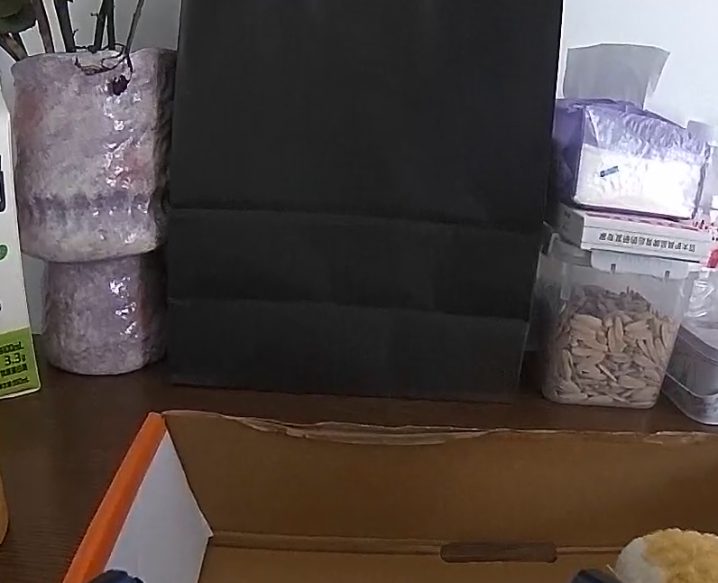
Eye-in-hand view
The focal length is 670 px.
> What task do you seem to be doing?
Possibly putting things in or taking them out of an open box
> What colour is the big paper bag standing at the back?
Black
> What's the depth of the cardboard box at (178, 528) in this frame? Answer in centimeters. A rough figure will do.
26 centimeters
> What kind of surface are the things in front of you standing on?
A dark brown tabletop
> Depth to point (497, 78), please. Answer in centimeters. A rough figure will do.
42 centimeters
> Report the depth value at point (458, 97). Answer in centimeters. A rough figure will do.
42 centimeters
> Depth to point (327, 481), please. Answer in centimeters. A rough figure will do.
29 centimeters
